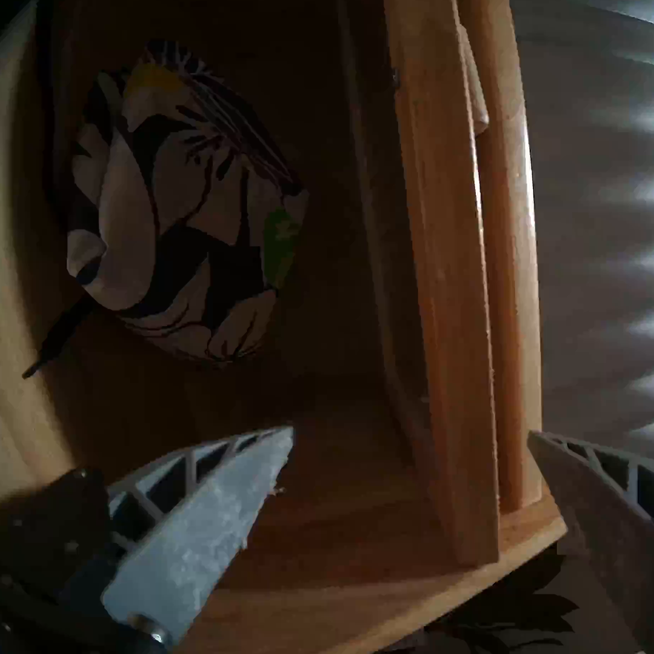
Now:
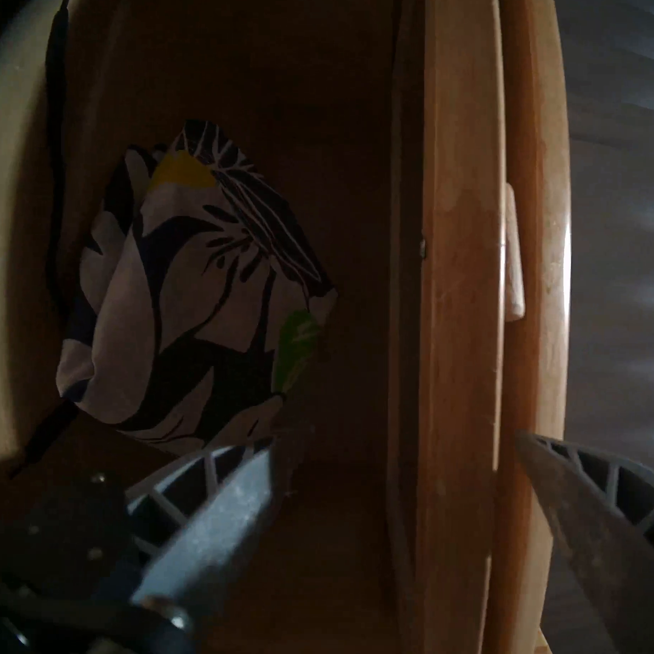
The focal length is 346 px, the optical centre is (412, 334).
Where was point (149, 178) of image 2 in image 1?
[121, 93]
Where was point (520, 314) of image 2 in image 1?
[485, 122]
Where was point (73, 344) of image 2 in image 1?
[81, 233]
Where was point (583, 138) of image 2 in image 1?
[533, 39]
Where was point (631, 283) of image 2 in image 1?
[594, 182]
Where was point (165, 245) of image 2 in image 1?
[149, 140]
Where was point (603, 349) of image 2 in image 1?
[571, 250]
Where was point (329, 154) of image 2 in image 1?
[276, 67]
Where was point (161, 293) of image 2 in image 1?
[152, 182]
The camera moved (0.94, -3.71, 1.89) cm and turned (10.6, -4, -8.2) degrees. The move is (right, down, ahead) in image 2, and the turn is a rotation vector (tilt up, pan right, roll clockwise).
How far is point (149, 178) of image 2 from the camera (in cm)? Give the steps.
Same point in image 1: (121, 93)
Lens distortion: too large to triangulate
Depth ~ 15.4 cm
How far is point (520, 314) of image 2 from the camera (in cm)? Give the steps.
Same point in image 1: (485, 122)
Lens distortion: too large to triangulate
Depth ~ 9.3 cm
